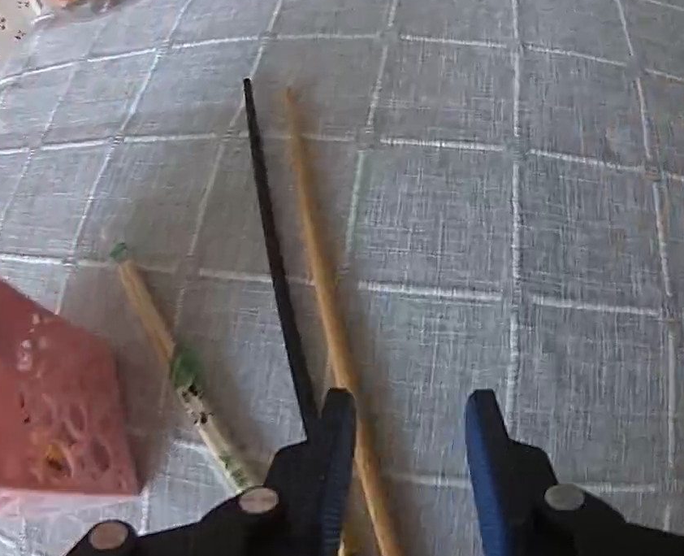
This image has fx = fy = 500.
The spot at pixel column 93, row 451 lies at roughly 6.4 inches from the camera.
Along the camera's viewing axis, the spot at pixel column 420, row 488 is 6.7 inches out.
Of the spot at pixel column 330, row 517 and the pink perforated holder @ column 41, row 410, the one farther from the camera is the pink perforated holder @ column 41, row 410.
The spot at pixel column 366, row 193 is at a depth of 8.5 inches.
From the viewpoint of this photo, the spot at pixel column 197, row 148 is 9.4 inches away.
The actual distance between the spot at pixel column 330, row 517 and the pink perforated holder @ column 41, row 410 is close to 4.4 inches.
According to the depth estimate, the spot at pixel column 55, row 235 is 9.3 inches from the camera.
